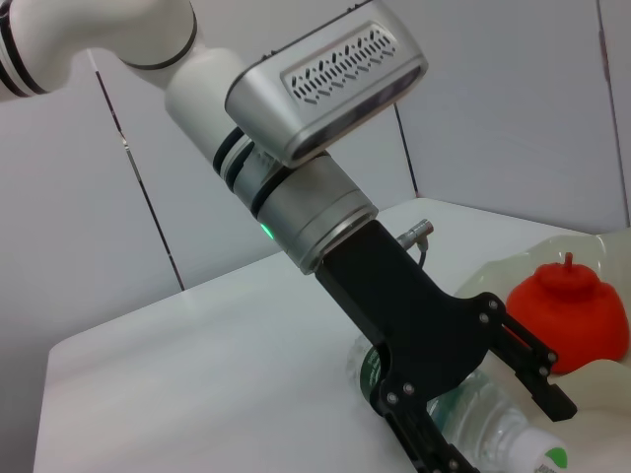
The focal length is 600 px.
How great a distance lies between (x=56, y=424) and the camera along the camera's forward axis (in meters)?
0.599

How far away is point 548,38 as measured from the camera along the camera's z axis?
0.619 m

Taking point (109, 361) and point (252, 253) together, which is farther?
point (252, 253)

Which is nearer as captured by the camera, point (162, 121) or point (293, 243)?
point (293, 243)

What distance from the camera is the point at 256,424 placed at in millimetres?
498

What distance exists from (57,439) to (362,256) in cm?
41.7

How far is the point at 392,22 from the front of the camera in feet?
0.882

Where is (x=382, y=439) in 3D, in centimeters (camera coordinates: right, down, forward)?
(4.3, 14.6, 43.2)

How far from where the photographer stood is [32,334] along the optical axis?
84.2 centimetres

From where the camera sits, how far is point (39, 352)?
849mm

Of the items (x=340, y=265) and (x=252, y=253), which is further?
(x=252, y=253)

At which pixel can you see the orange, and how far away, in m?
(567,306), 0.430 m

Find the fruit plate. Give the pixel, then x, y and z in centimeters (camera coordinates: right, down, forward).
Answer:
(503, 271), at (15.7, 2.9, 51.9)

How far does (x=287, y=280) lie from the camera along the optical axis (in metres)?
0.796

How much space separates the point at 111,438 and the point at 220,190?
0.425 m

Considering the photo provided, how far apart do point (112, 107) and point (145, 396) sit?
1.329 feet

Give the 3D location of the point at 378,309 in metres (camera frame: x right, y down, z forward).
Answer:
(0.028, 0.036, 0.296)

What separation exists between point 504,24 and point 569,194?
20.4 cm

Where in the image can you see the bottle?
(483, 415)

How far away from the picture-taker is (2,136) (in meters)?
0.773
